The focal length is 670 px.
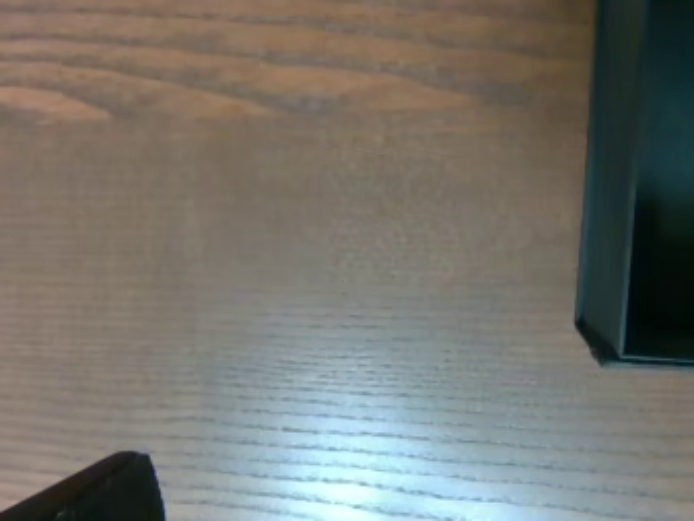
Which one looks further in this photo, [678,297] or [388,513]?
[388,513]

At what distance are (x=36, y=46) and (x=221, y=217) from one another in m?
0.113

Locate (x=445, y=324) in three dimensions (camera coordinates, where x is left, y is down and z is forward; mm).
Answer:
(-42, 27, 280)

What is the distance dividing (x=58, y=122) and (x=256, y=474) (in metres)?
0.177

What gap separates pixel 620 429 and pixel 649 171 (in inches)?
4.22

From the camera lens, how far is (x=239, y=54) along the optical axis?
0.297 m

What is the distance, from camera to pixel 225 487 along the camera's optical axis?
0.307m

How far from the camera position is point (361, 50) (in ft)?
0.932

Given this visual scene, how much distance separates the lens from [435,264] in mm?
280

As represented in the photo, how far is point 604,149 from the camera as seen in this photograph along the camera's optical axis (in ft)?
0.771

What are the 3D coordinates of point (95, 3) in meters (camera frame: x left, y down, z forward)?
(0.107, -0.112, 0.312)

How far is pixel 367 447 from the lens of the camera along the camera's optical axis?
0.290 meters

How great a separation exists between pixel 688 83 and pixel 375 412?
188 mm

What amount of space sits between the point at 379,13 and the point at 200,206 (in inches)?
4.44

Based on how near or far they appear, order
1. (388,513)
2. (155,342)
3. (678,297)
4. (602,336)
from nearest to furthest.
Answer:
(602,336), (678,297), (388,513), (155,342)

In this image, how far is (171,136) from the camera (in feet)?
1.003

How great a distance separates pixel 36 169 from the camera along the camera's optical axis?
0.322m

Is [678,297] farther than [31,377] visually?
No

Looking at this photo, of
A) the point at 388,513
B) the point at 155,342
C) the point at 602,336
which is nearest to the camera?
the point at 602,336

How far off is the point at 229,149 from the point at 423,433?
0.147 metres

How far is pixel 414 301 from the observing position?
283mm

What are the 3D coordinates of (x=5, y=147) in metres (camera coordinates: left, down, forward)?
(0.149, -0.050, 0.325)

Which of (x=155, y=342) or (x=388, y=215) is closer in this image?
(x=388, y=215)
